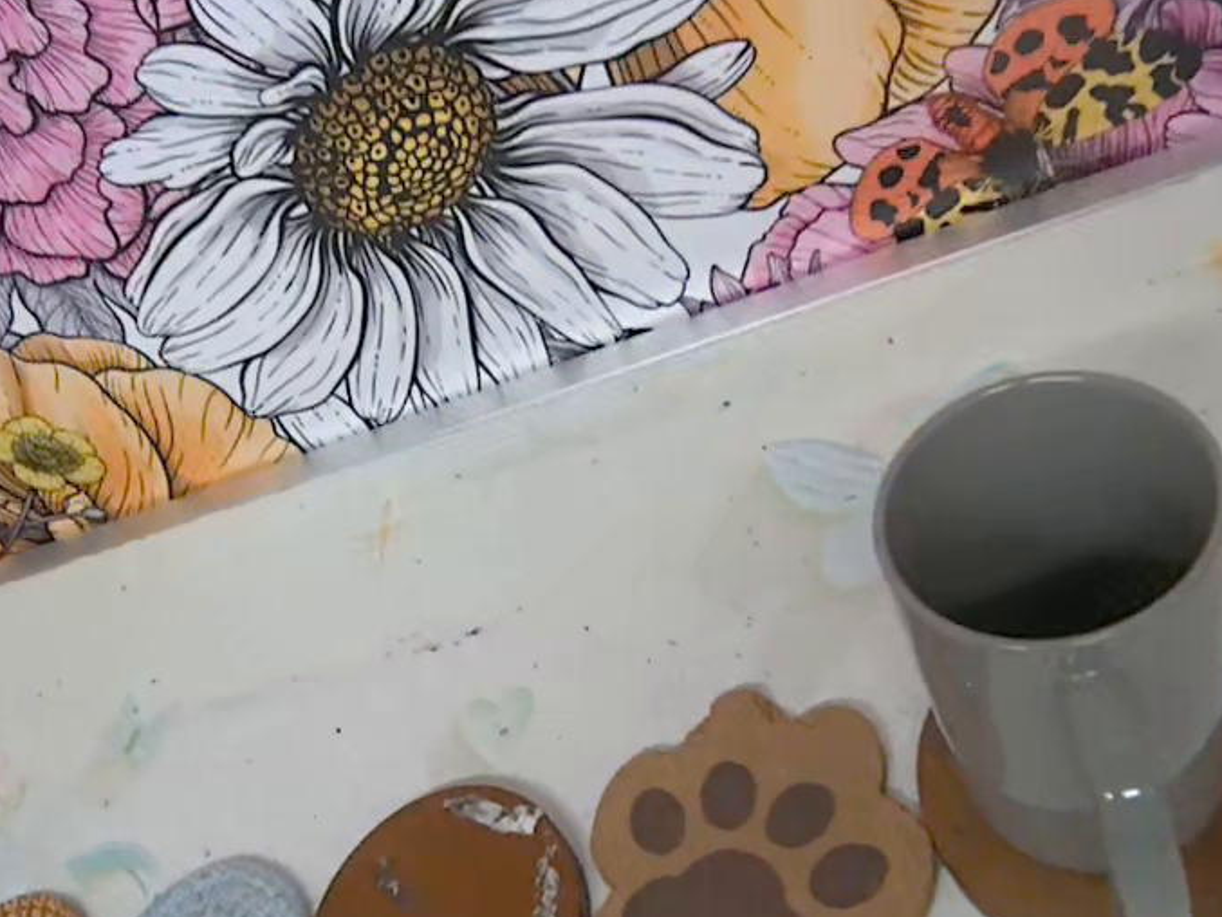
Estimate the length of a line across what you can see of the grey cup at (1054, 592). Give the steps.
Actual size ≈ 13.0 cm
Opposite edges: (1047, 374), (1064, 867)
Size in pixels = √((1064 - 1047)² + (867 - 374)²) = 493 px
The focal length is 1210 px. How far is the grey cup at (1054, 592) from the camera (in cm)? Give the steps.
Distance = focal length · actual size / size in pixels = 1210 · 13.0 / 493 = 31.9 cm
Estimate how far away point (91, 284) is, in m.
0.614
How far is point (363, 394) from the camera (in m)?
0.665
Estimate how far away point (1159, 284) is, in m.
0.482
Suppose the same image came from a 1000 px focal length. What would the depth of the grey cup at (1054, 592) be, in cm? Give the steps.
Distance = focal length · actual size / size in pixels = 1000 · 13.0 / 493 = 26.4 cm
